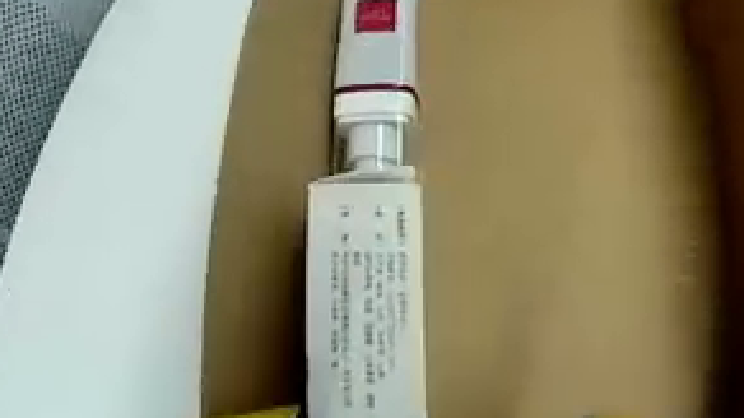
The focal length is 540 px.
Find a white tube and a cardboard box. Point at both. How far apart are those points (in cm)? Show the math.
White tube: at (378, 100), depth: about 17.4 cm
Cardboard box: at (724, 174), depth: about 18.4 cm
Offset across the image: about 13.0 cm
Depth offset = 18.4 - 17.4 = 1.0 cm
Distance = sqrt(offset across the image^2 + depth offset^2) = sqrt(13.0^2 + 1.0^2) = 13.0 cm
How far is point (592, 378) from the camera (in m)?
0.17
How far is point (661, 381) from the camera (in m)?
0.17
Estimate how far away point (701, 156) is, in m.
0.19
